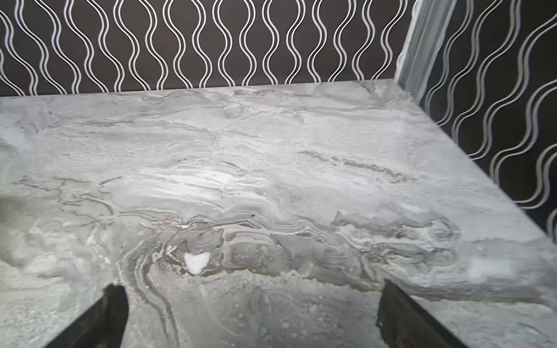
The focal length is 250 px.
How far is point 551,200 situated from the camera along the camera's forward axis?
0.291 m

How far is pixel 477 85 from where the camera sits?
0.364 m

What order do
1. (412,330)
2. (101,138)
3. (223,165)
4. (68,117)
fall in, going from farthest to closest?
1. (68,117)
2. (101,138)
3. (223,165)
4. (412,330)

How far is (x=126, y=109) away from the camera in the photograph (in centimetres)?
37.3

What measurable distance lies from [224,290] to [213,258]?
2.8cm

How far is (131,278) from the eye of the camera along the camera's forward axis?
0.197m

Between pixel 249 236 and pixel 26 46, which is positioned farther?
pixel 26 46

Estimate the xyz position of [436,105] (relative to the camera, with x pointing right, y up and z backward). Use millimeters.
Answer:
(266, 112, -449)

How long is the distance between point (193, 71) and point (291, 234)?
35.9cm

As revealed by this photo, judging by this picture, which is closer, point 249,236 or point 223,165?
point 249,236

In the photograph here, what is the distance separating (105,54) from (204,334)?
46.5 centimetres

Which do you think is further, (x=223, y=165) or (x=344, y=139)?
(x=344, y=139)

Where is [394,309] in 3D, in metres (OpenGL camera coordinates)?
(0.039, -0.043, -0.093)

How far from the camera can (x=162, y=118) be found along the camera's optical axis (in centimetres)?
35.6

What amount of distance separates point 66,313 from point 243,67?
40.2 cm

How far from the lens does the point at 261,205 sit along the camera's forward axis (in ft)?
0.825

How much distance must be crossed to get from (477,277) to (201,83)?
455 millimetres

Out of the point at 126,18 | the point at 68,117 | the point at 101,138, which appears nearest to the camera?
the point at 101,138

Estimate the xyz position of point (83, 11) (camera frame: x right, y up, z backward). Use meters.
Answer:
(-0.319, 0.250, -0.374)

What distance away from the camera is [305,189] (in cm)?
26.8

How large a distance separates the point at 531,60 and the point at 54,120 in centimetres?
61.2

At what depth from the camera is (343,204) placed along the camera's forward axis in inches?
10.08

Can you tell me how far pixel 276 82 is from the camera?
477mm
